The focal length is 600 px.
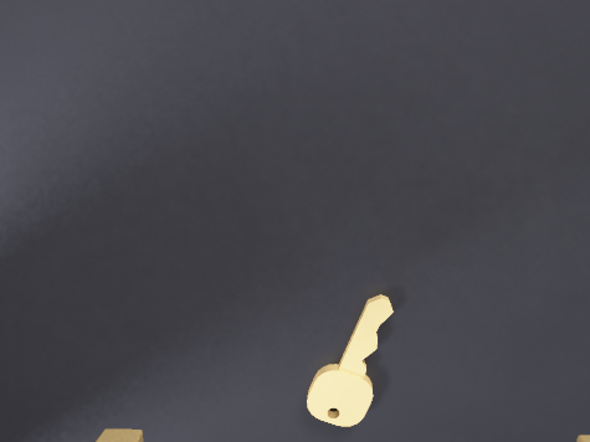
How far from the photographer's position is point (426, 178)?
166 mm

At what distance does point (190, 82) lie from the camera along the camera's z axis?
162 mm

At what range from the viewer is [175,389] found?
195 millimetres

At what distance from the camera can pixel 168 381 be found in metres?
0.195

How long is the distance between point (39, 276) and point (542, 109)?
0.154 meters

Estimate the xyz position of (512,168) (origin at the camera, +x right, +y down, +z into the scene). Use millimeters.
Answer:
(61, -15, 163)

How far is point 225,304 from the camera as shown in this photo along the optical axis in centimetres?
18.4

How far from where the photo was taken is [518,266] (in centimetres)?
17.3

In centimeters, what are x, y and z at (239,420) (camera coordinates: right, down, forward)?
(-1.8, 6.5, 19.8)

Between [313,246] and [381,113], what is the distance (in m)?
0.043

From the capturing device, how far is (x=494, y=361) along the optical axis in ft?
0.603

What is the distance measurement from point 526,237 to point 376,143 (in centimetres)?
5.2

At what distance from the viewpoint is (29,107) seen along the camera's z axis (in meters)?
0.168
